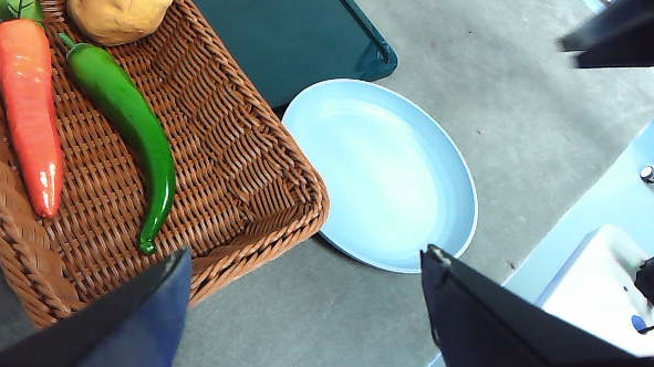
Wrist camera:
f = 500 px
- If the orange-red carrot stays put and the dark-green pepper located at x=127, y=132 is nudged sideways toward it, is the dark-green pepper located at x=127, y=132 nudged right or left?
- Left.
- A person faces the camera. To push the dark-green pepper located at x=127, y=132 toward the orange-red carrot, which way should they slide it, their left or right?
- Right.
